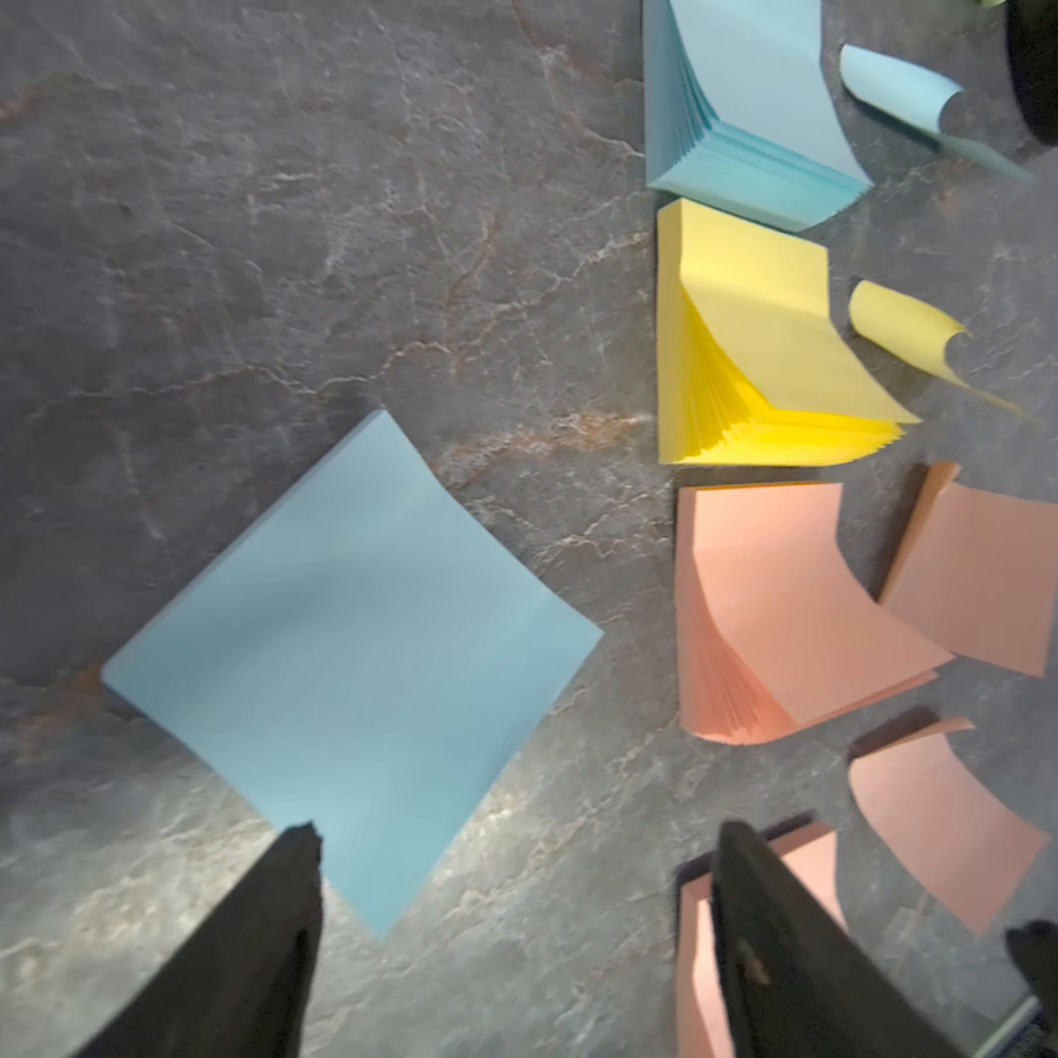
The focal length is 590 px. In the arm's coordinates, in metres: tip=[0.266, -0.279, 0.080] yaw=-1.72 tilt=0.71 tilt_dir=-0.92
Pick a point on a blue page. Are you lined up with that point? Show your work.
Blue page: at (359, 663)
Going straight down, the gripper lands at: (399, 763)
Error right in the picture ≈ -0.009 m
Error up in the picture ≈ 0.022 m
Picture right, in the arm's axes = (cos(yaw), sin(yaw)) = (cos(-1.72), sin(-1.72)) = (-0.149, -0.989)
Picture up, in the arm's axes = (-sin(yaw), cos(yaw)) = (0.989, -0.149)
Move = error right · picture right + error up · picture up = -0.009 · (-0.149, -0.989) + 0.022 · (0.989, -0.149) = (0.023, 0.006) m
New position = tip + move = (0.266, -0.279) + (0.023, 0.006) = (0.289, -0.273) m
Length of the move = √(0.023² + 0.006²) = 0.024 m
Lined up (within 0.02 m)? 0.024 ≥ 0.02, so no
